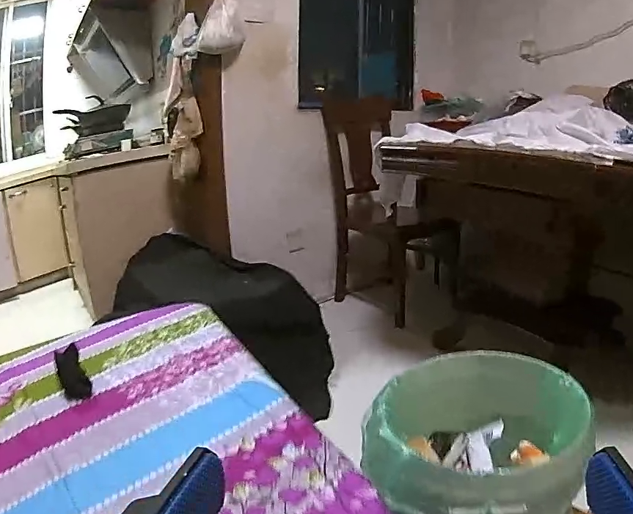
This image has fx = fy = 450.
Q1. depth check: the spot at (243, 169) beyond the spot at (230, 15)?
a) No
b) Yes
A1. b

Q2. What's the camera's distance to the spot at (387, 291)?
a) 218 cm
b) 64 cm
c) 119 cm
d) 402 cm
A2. a

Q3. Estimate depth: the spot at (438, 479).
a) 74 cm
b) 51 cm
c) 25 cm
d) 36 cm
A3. d

